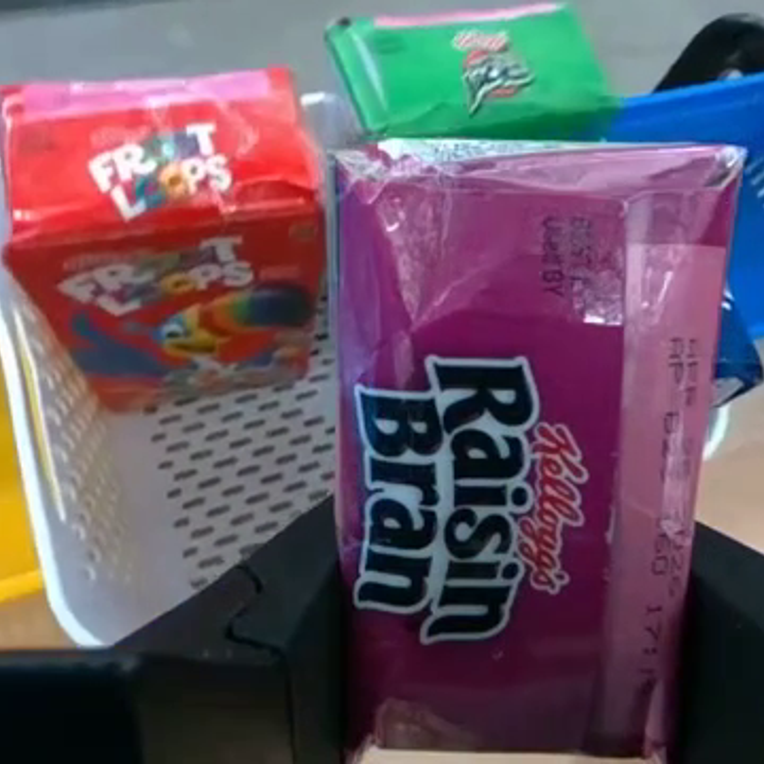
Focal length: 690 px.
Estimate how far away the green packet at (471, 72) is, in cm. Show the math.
Physical size ≈ 7.2 cm
Opposite edges: (340, 72), (603, 72)
Apparent size = 603 - 340 = 263 px
Depth = focal length × physical size / apparent size = 690 × 7.2 / 263 = 18.9 cm
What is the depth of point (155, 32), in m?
1.35
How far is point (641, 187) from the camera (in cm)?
6.6
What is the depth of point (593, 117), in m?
0.19
